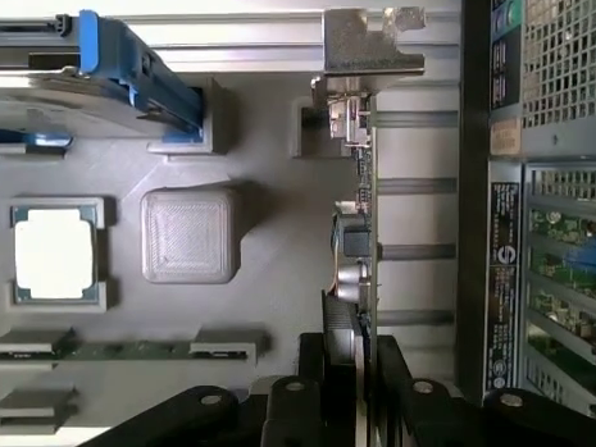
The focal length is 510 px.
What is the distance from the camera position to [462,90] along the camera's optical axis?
0.272m

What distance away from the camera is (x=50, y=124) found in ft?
0.780

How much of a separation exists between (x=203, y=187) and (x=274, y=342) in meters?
0.157

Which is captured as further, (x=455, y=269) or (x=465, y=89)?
(x=455, y=269)

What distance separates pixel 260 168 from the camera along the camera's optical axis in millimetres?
290

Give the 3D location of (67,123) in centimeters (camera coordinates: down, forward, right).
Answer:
(-4.6, 23.0, -10.5)

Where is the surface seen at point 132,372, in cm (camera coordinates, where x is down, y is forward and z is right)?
(8.6, 30.0, -9.6)

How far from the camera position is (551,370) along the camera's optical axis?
0.794ft

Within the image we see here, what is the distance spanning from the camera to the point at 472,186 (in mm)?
277

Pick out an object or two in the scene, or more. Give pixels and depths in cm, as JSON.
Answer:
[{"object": "card", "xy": [359, 231], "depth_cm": 14.5}, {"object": "hard drive", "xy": [118, 71], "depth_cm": 13.6}, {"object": "tray", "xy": [278, 223], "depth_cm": 29.2}]

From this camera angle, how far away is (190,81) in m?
0.246

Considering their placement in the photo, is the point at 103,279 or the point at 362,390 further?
the point at 103,279

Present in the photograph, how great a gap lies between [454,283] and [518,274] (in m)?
0.037

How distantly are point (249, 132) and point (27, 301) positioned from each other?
0.156 m

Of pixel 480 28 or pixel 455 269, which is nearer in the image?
pixel 480 28

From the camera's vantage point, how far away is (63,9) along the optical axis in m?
0.290

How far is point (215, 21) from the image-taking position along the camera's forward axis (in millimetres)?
289

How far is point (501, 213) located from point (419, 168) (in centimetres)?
5.2
